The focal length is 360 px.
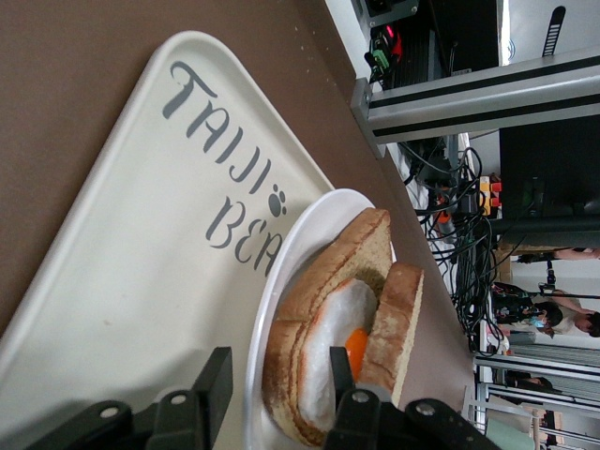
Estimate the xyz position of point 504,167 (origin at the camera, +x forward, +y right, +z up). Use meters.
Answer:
(0.844, 0.472, 0.145)

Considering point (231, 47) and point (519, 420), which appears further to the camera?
point (519, 420)

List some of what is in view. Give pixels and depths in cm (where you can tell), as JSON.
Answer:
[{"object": "round plain white plate", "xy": [308, 225], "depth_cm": 20.0}, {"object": "fried egg", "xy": [347, 347]}]

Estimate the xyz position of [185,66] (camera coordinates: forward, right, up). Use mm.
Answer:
(163, -53, 74)

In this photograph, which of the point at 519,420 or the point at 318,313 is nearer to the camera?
the point at 318,313

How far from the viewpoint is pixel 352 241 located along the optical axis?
9.33 inches

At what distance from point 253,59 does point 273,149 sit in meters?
0.053

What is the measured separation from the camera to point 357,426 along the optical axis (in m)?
0.097

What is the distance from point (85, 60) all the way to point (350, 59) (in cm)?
26.9

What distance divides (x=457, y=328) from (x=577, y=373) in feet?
1.781

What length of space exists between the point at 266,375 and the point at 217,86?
0.150 metres

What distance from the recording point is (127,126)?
0.437 ft

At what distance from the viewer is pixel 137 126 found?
0.141m

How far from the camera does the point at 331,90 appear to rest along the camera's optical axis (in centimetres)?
30.4

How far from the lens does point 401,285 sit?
0.688 ft

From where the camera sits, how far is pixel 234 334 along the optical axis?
0.616 feet

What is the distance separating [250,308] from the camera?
0.200 metres

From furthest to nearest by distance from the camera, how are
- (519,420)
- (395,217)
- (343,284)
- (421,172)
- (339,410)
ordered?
1. (519,420)
2. (421,172)
3. (395,217)
4. (343,284)
5. (339,410)
